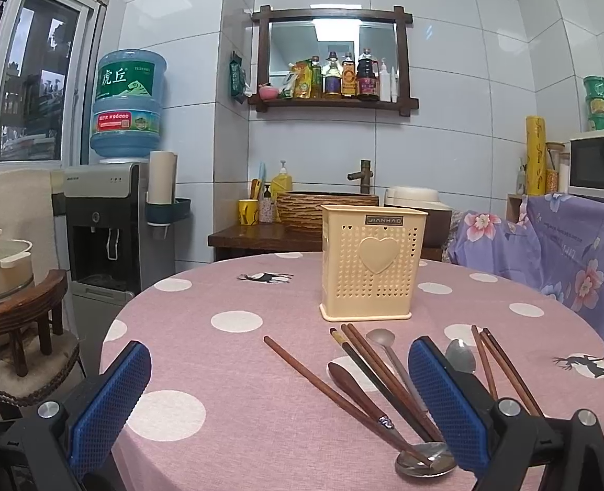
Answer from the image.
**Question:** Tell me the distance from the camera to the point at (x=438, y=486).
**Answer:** 0.159 m.

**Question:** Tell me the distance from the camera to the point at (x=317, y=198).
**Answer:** 1.043 m.

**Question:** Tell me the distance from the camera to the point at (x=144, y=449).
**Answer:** 0.180 m.

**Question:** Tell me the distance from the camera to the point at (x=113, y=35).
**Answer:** 0.993 m.

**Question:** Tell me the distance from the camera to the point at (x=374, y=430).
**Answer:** 0.224 m.

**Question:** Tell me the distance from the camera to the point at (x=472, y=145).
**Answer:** 1.330 m.

